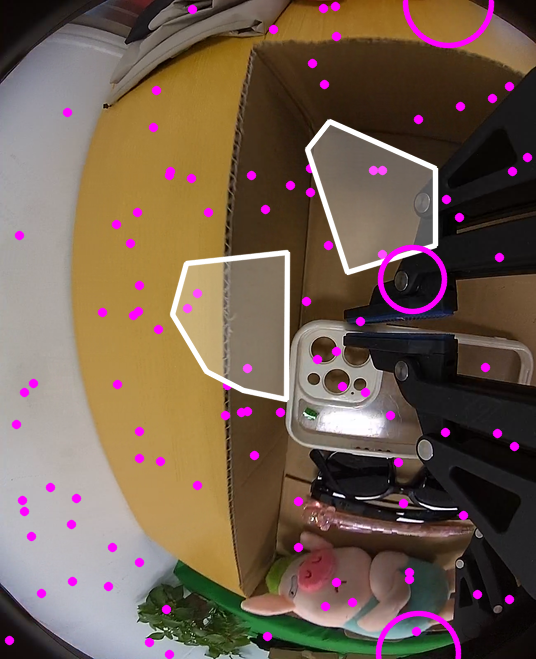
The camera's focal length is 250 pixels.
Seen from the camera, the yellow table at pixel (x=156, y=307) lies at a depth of 233 millimetres.
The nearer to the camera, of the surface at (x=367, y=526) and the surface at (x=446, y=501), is the surface at (x=446, y=501).
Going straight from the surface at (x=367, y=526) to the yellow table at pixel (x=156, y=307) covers 281 millimetres.
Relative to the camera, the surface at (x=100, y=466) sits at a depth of 411 millimetres.
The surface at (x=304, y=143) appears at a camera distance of 122 millimetres.
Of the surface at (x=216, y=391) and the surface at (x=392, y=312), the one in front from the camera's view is the surface at (x=392, y=312).
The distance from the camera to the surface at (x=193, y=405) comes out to 235 millimetres.
